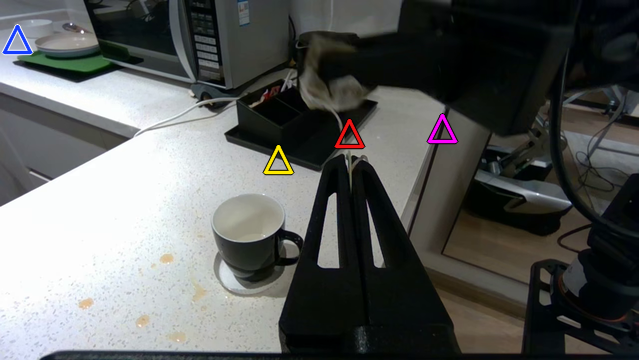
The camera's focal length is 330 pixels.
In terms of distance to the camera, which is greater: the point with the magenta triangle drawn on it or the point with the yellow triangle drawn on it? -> The point with the magenta triangle drawn on it
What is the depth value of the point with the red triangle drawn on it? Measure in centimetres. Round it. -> About 76 centimetres
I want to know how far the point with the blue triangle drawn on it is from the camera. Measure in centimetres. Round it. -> About 122 centimetres
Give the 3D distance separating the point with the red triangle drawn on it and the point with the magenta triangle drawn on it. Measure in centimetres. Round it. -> About 43 centimetres
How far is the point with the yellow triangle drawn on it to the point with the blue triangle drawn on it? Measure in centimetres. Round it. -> About 130 centimetres
